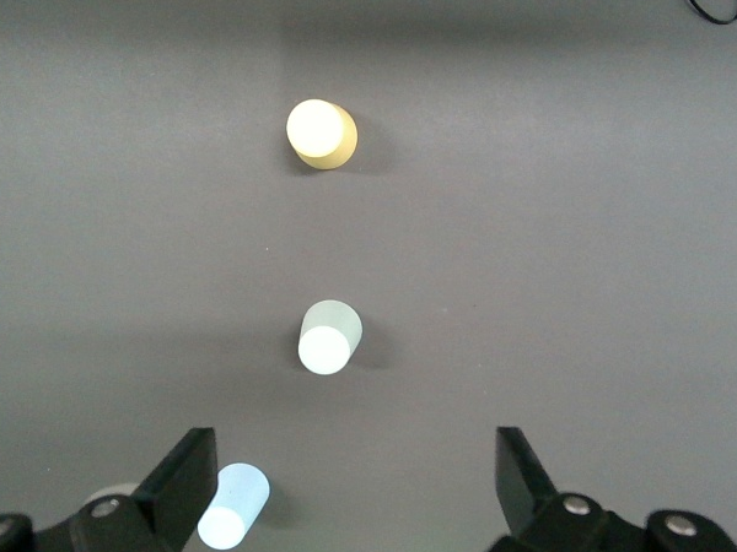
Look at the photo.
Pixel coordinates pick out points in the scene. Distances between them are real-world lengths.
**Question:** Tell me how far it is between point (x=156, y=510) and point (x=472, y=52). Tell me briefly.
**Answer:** approx 21.9 inches

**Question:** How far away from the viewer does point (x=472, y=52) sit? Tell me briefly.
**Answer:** It's about 21.3 inches away.

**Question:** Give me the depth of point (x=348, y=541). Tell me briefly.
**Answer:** Estimated at 26.0 inches.

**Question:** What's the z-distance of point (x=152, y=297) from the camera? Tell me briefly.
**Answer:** That's 23.8 inches.

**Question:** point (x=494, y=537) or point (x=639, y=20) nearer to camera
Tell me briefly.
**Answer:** Point (x=639, y=20), I think.

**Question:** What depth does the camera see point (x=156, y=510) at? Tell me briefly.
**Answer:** I'd estimate 4.6 inches.

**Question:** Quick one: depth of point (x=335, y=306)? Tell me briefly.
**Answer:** 23.2 inches, roughly.

